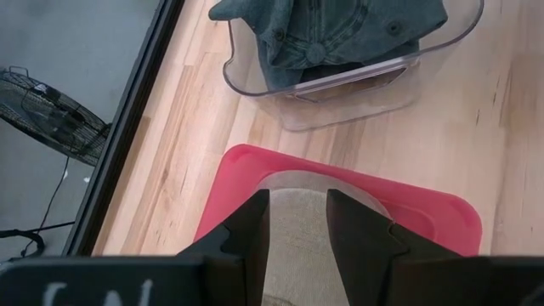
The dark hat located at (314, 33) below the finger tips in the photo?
No.

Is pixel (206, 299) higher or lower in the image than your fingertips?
Pixel (206, 299) is lower in the image.

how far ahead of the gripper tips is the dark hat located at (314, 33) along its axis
Only counting the approach direction, the dark hat located at (314, 33) is forward of the fingertip plane by 14.0 centimeters.

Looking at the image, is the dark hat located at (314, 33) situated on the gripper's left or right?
The dark hat located at (314, 33) lies to the gripper's right.

